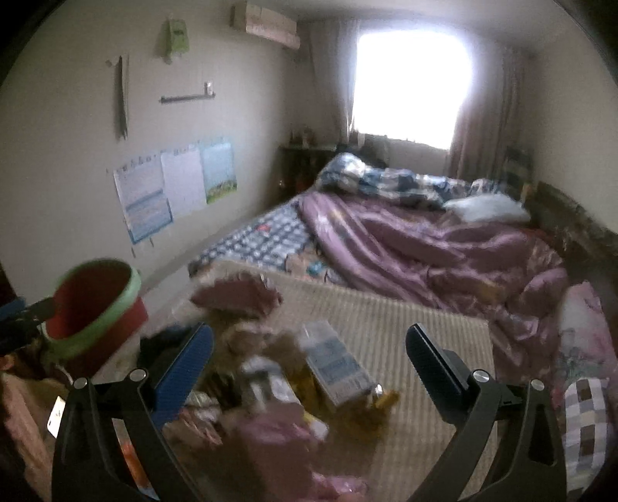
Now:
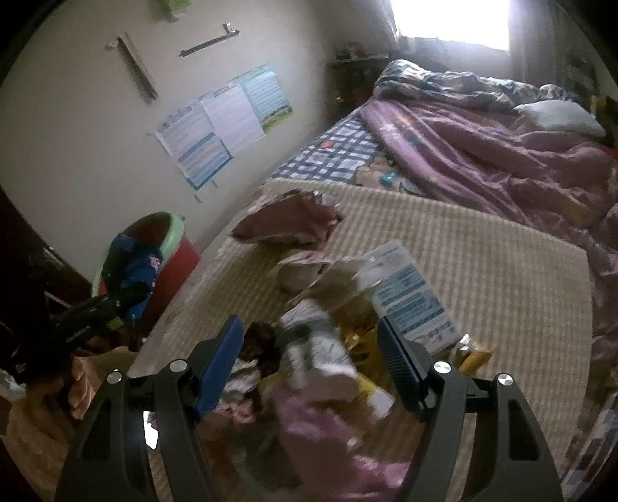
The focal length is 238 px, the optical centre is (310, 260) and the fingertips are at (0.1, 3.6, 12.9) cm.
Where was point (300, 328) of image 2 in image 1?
[258, 371]
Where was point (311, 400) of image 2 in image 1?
[273, 420]
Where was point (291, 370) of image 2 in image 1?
[254, 400]
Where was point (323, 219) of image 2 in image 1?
[268, 299]
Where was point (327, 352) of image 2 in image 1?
[281, 387]
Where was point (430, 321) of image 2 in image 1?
[350, 375]
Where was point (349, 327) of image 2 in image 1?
[289, 377]
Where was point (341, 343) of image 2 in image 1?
[289, 384]
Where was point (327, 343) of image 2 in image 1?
[280, 381]
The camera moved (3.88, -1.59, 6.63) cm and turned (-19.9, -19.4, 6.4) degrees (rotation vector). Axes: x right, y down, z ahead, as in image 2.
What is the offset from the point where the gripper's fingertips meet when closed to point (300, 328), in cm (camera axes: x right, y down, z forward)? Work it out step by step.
Match in image 1: (258, 371)
Lens distortion: too large to triangulate
Estimated depth ~ 14.9 cm
Right of the camera = (x - centre x) * depth / focal length = (300 - 310) * 14.9 / 238 = -0.6 cm
Down from the camera = (y - centre y) * depth / focal length = (328 - 260) * 14.9 / 238 = 4.3 cm
Offset = (right, down, depth) - fingertips = (-0.6, 4.3, 14.9) - (0.1, 3.6, 12.9) = (-0.7, 0.7, 2.0) cm
Between the fingers? no
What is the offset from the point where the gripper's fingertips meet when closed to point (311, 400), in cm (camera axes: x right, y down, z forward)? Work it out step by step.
Match in image 1: (273, 420)
Lens distortion: too large to triangulate
Estimated depth ~ 12.2 cm
Right of the camera ~ 0.1 cm
Down from the camera ~ 8.2 cm
Offset = (right, down, depth) - fingertips = (0.1, 8.2, 12.2) - (0.1, 3.6, 12.9) = (0.0, 4.6, -0.7) cm
Between the fingers? no
